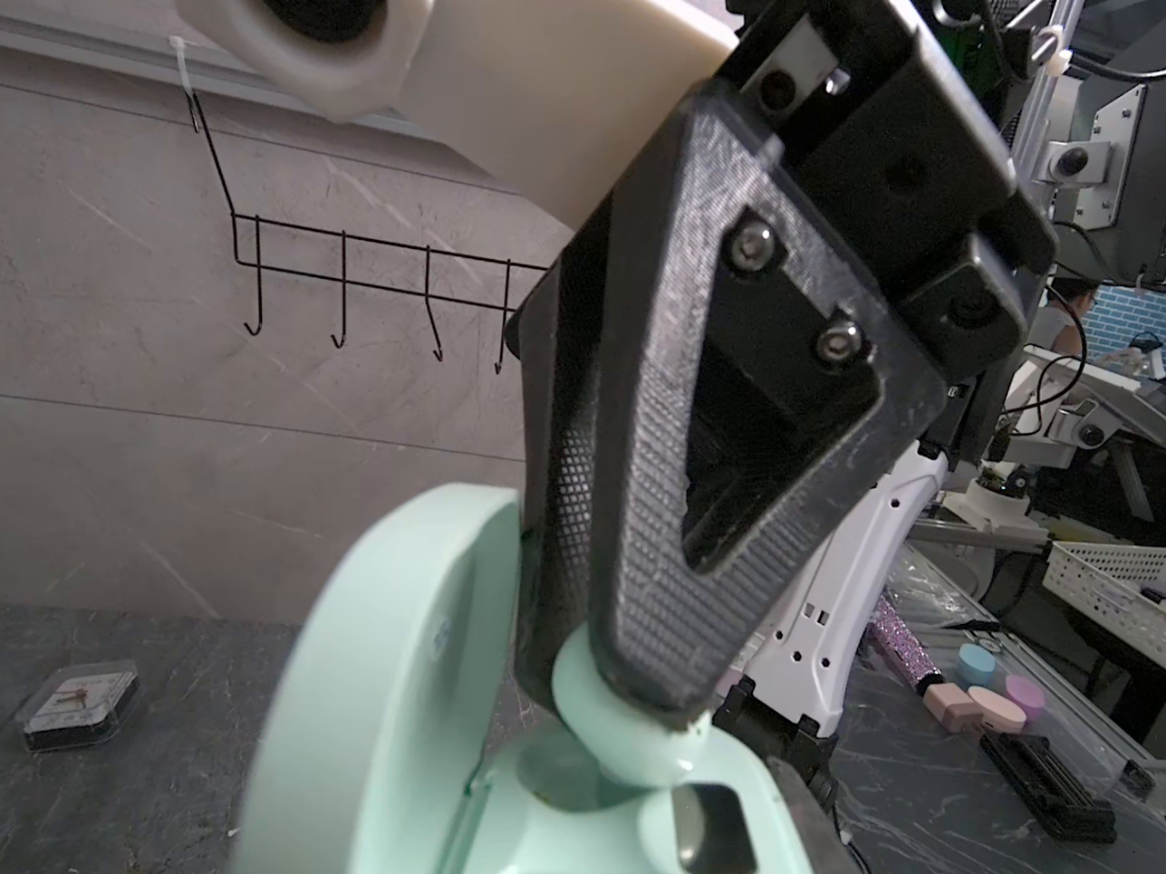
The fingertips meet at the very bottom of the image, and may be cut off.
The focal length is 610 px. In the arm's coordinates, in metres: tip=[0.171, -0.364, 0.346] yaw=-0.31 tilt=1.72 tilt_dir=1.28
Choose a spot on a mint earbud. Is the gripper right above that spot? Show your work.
Mint earbud: pixel (609, 707)
Spot straight below the gripper: (624, 817)
Gap right in the picture ≈ -0.005 m
Gap up in the picture ≈ -0.013 m (measured parallel to the ground, though from here the point appears above the landing spot)
Picture right, in the arm's axes = (cos(yaw), sin(yaw)) = (cos(-0.31), sin(-0.31)) = (0.952, -0.305)
Picture up, in the arm's axes = (-sin(yaw), cos(yaw)) = (0.305, 0.952)
Move = gap right × picture right + gap up × picture up = -0.005 × (0.952, -0.305) + (-0.013) × (0.305, 0.952) = (-0.009, -0.011) m
New position = tip + move = (0.171, -0.364) + (-0.009, -0.011) = (0.162, -0.375) m
Length of the move = √((-0.009)² + (-0.011)²) = 0.014 m
Lined up (within 0.02 m)? 0.014 < 0.02, so yes
